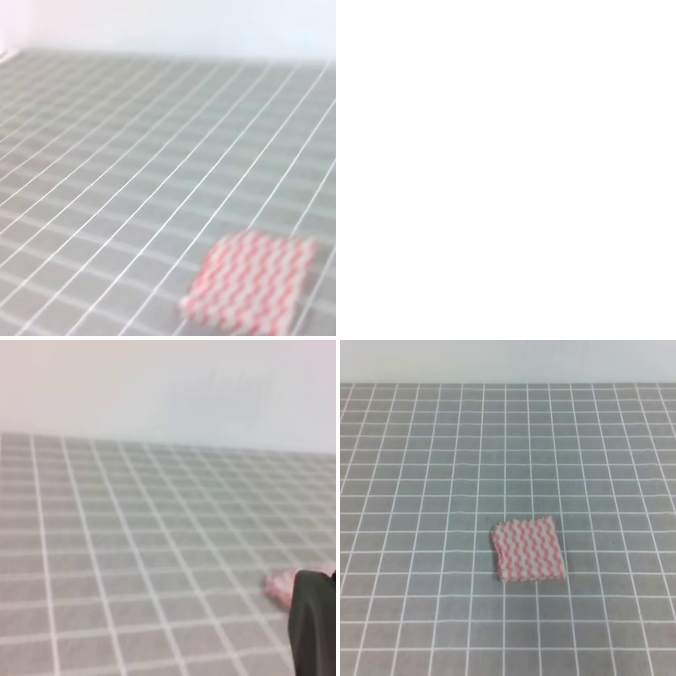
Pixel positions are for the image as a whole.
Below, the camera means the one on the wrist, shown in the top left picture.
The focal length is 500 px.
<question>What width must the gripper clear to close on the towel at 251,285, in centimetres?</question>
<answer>It measures about 10.3 centimetres.</answer>
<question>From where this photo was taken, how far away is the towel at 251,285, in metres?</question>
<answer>The towel at 251,285 sits about 0.476 metres away.</answer>
